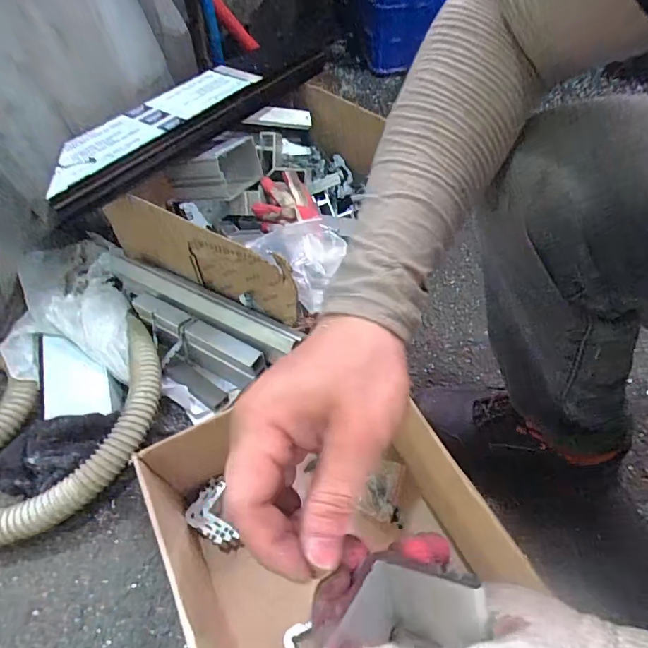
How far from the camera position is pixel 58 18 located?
678 mm

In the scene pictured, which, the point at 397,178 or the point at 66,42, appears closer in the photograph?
the point at 397,178

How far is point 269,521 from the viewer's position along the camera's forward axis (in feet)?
0.623

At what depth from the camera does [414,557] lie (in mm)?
227

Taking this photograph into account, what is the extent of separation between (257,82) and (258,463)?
78.5cm

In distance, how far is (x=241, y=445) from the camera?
7.62 inches

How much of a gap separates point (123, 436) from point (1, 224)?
0.504 metres

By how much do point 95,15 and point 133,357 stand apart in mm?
563

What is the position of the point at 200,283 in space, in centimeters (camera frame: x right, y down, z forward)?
(-21.0, -6.9, 75.1)

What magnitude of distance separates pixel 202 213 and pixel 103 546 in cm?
56.9

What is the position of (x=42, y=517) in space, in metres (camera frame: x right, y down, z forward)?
(-0.365, 0.250, 0.570)

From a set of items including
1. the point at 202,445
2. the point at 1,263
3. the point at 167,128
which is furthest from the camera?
the point at 1,263

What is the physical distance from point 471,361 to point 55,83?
79.1 cm

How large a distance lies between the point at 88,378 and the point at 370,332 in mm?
636

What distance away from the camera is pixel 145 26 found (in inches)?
31.29

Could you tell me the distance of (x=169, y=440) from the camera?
473 mm

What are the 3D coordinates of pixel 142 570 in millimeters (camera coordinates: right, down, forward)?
(-236, 322, 574)

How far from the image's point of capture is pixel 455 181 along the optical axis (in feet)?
0.857

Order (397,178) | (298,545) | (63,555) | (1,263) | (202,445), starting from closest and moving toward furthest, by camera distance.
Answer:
(298,545), (397,178), (202,445), (63,555), (1,263)

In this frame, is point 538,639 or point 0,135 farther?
point 0,135

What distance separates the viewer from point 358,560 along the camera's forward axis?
0.752 ft

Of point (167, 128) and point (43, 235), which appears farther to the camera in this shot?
point (43, 235)

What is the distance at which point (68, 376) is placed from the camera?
73.1cm
